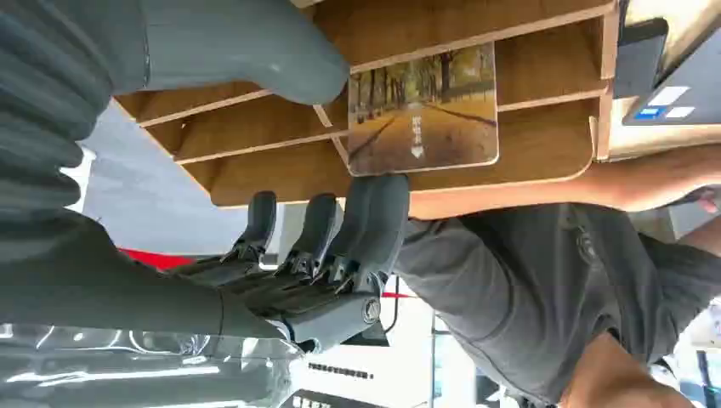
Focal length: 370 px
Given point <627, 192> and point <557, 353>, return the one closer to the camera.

point <627, 192>

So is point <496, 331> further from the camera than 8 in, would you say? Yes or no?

yes

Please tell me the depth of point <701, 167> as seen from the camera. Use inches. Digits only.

14.3

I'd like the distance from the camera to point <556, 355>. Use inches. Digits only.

18.5

